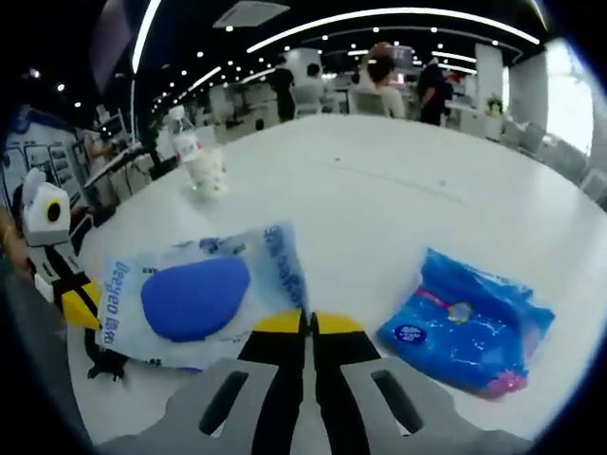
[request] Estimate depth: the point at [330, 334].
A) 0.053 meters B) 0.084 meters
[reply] B
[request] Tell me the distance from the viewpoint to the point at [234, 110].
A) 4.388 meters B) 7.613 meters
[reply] A
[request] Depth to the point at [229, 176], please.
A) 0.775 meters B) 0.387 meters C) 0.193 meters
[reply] B
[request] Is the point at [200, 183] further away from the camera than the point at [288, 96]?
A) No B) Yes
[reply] A
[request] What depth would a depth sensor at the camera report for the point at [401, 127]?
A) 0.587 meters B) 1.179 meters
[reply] A
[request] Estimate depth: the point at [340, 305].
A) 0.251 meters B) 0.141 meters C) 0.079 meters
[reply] B
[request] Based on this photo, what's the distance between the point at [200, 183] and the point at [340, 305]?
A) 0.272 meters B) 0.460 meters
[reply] A
